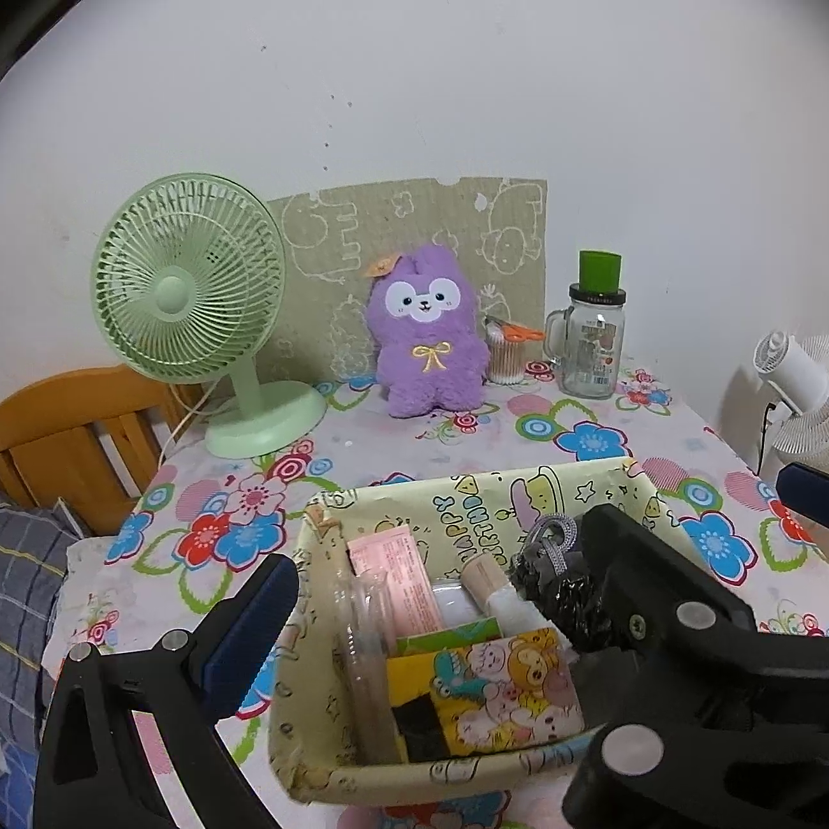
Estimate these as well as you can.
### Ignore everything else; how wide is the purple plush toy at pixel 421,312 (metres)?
Best guess: 0.123 m.

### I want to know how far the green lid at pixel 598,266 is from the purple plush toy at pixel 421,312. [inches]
roughly 8.6 in

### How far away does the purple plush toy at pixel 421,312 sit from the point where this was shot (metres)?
Close to 0.445 m.

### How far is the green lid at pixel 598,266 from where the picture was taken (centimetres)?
The green lid at pixel 598,266 sits about 40.9 cm away.

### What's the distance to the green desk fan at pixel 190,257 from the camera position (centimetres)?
Depth: 25.6 cm.

